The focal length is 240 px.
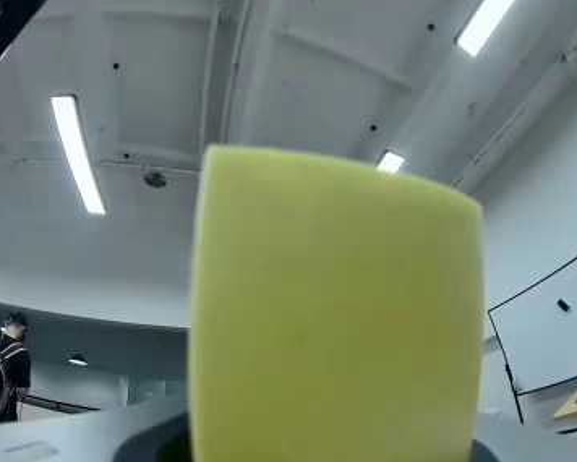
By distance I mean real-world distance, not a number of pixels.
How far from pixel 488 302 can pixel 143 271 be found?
4.209 m

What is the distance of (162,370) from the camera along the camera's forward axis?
5.132m

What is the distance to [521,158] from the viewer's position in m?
1.899

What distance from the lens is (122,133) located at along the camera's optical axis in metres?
2.371

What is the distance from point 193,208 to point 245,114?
1556 millimetres

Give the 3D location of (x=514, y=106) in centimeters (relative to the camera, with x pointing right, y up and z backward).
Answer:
(203.5, 125.4, -163.7)

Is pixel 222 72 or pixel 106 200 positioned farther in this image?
pixel 106 200

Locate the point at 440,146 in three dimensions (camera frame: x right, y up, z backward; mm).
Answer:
(1576, 942, -2287)

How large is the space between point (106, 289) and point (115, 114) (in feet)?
6.847

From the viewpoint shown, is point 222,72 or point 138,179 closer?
point 222,72

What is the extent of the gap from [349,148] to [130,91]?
2246 mm

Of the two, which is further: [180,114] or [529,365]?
[180,114]

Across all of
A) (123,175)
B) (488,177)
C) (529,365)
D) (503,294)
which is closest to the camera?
(529,365)

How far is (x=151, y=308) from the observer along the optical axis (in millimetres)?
2782

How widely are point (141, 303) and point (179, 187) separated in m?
1.525

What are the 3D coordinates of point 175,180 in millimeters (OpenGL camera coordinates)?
(-1351, 622, -2853)

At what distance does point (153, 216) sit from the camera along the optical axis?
10.652 ft

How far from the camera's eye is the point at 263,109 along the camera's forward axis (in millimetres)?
2233

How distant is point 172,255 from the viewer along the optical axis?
3325mm

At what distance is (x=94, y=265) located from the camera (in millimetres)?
2897

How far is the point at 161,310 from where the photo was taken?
280.2 cm

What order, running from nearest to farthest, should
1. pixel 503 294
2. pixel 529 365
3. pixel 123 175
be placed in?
pixel 529 365, pixel 503 294, pixel 123 175

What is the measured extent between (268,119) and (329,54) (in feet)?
2.648
